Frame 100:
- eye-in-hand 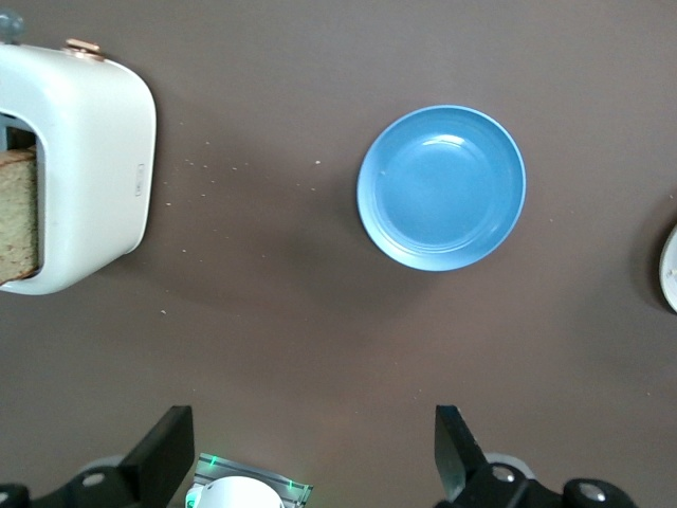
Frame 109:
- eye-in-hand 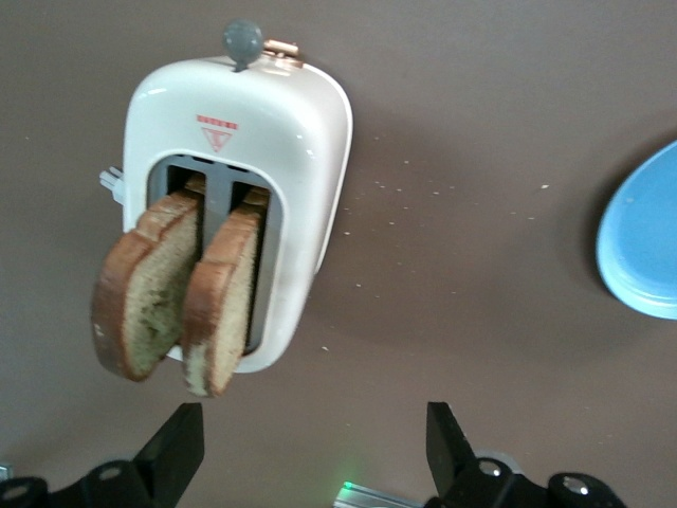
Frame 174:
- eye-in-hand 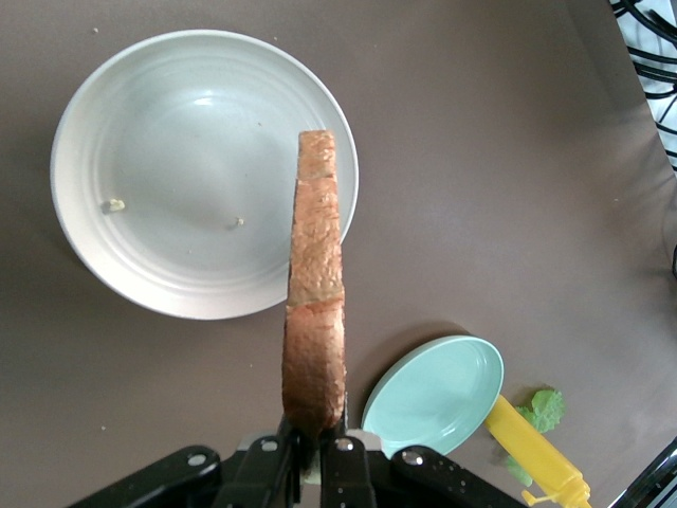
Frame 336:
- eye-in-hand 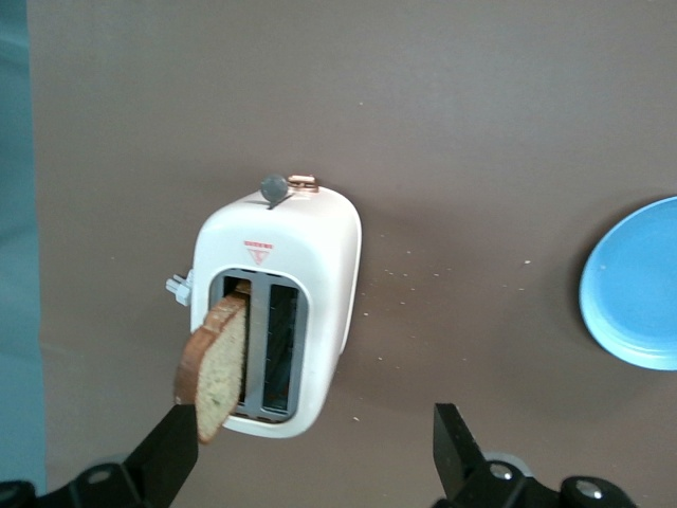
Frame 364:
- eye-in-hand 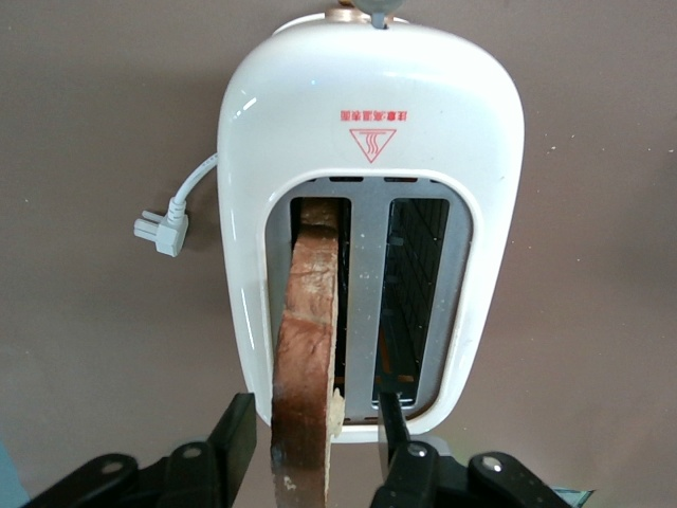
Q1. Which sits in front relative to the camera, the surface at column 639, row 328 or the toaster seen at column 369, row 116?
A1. the toaster seen at column 369, row 116

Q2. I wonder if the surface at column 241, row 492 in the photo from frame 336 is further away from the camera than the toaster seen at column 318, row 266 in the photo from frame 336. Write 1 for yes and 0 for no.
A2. 1

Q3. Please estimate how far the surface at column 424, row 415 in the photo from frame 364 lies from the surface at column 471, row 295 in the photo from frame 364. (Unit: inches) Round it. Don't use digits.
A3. three inches

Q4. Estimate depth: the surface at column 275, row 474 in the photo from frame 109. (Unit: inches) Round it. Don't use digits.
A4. twenty-five inches

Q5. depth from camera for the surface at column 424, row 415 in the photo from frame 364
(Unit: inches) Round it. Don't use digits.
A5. nine inches

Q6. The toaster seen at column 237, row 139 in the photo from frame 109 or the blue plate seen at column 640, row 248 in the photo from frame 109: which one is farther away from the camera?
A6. the blue plate

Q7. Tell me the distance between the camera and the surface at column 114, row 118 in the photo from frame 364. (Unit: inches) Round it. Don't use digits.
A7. twelve inches

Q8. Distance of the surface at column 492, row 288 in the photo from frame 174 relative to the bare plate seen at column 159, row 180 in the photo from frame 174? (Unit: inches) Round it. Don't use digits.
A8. fifteen inches

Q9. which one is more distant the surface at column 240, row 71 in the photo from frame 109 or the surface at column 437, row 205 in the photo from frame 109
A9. the surface at column 437, row 205 in the photo from frame 109

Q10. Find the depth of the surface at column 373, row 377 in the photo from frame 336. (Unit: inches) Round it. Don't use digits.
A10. twenty-one inches

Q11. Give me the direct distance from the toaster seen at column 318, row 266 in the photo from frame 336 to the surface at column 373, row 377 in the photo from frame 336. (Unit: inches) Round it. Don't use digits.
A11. ten inches

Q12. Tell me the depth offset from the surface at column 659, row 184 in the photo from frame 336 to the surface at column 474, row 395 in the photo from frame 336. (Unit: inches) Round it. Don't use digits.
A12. four inches

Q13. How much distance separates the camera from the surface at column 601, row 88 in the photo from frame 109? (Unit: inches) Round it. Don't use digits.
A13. fourteen inches

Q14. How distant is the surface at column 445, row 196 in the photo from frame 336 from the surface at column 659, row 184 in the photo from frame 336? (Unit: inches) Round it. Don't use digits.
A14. nine inches

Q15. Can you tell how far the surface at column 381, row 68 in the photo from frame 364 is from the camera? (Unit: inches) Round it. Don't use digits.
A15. six inches

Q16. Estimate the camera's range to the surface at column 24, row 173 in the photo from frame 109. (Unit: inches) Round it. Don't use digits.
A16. seventeen inches

